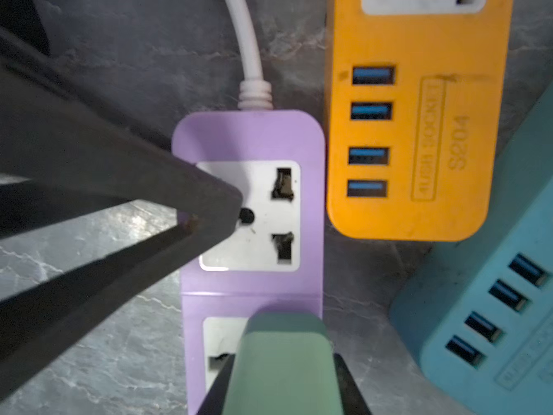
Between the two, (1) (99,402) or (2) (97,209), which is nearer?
(2) (97,209)

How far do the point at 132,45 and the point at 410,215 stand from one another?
12.4cm

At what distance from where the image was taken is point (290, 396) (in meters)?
0.059

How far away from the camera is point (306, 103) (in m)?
0.114

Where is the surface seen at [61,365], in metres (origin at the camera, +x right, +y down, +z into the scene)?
(-0.108, 0.075, 0.141)

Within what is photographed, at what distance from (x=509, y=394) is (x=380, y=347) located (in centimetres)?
4.6

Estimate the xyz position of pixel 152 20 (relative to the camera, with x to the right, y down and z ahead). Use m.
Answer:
(-0.050, -0.071, 0.115)

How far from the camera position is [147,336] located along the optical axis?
0.134m

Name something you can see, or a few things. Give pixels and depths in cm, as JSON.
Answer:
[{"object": "green plug", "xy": [280, 398], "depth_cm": 5.9}, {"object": "purple socket strip", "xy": [249, 140], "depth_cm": 8.7}]

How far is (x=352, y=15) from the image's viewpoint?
80 mm

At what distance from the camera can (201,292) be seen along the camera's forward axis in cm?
9.4

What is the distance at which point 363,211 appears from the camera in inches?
3.44

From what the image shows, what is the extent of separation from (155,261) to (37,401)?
5.60 inches

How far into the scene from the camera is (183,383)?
0.446ft

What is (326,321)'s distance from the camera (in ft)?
0.410

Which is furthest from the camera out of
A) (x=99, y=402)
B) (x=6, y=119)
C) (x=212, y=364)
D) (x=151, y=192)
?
(x=99, y=402)

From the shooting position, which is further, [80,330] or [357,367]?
[357,367]

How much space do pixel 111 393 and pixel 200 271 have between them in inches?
3.96
